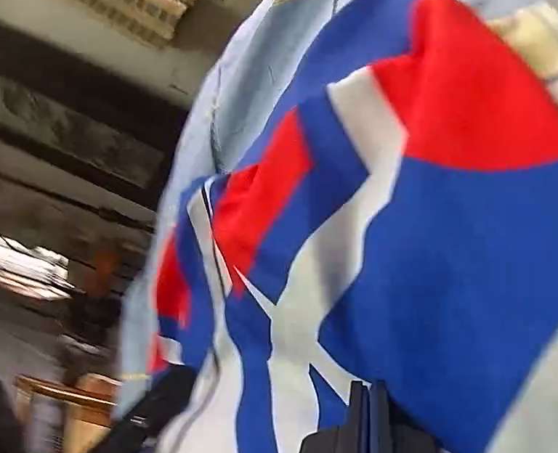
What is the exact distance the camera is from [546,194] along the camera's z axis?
9.2cm

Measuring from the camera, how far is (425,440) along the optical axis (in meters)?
0.088

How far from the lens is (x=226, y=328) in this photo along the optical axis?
19.6 centimetres

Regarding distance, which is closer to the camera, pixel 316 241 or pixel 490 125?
pixel 490 125

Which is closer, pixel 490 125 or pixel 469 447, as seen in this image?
pixel 469 447

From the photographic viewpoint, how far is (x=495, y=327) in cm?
9.1

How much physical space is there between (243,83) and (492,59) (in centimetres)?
33.7

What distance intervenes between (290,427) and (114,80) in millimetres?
1828

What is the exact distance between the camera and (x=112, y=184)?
82.43 inches

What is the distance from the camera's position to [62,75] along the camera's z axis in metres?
1.581

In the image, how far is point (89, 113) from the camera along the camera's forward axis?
169.3 cm

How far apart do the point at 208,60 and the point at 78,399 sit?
4.134ft

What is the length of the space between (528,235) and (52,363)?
490.3cm

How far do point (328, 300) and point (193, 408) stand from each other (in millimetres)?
105

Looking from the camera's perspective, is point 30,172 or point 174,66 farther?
point 30,172

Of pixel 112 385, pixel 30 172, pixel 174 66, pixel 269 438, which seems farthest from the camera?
pixel 30 172

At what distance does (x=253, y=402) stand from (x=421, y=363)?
0.267 feet

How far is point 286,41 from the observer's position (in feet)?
1.330

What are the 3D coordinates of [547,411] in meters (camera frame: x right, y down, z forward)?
(0.054, 0.037, 0.073)

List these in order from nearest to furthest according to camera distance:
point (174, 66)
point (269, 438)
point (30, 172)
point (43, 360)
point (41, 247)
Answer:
point (269, 438) → point (174, 66) → point (30, 172) → point (41, 247) → point (43, 360)

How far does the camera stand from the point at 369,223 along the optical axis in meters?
0.135

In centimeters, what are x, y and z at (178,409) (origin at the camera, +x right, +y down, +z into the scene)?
(-5.3, 8.7, 20.6)

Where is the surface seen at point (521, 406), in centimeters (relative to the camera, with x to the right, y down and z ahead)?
(5.0, 3.8, 7.9)
